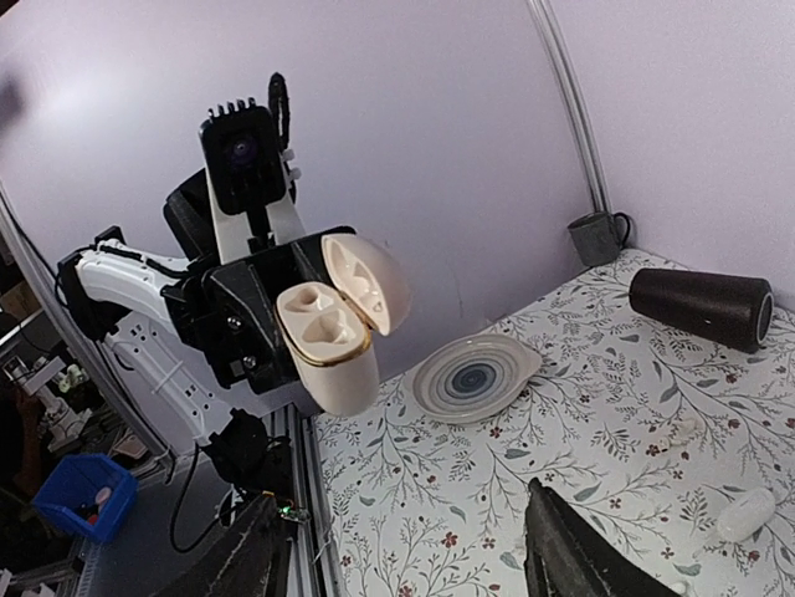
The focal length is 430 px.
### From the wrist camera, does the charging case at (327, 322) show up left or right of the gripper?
Aligning the TCP with the charging case at (327, 322) requires a shift to the left.

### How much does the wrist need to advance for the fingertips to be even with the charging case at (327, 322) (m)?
Looking down the gripper's axis, the fingertips are behind the charging case at (327, 322) by 0.052 metres.

